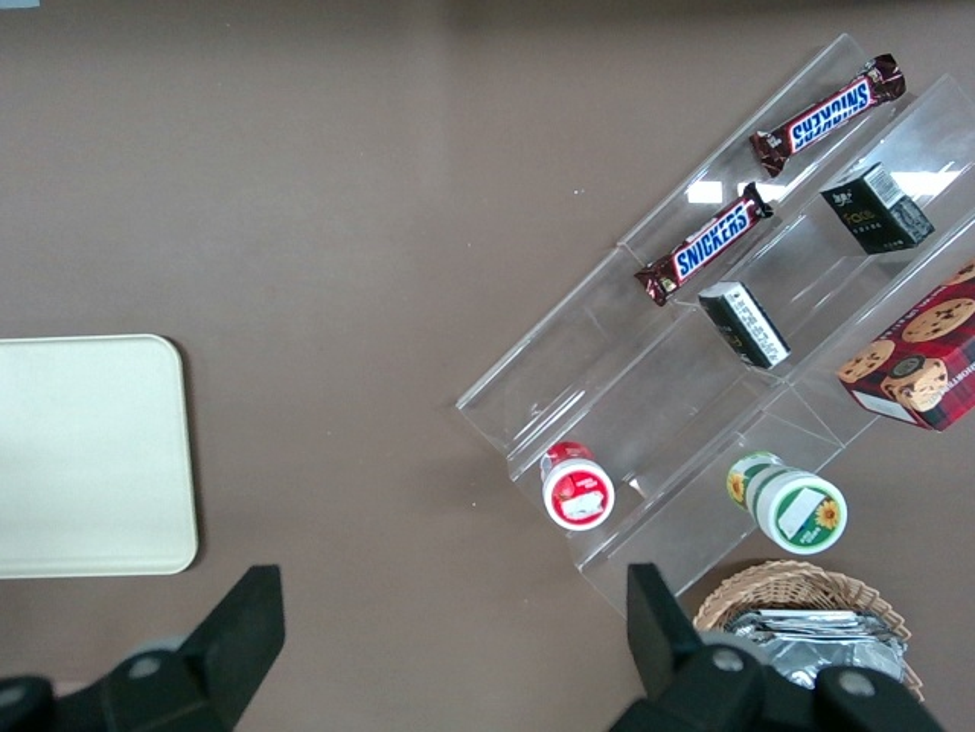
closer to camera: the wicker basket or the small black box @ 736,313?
the small black box

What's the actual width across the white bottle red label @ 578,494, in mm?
48 mm

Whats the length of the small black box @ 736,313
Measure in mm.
78 mm

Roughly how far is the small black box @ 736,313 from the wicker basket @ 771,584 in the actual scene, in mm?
334 mm

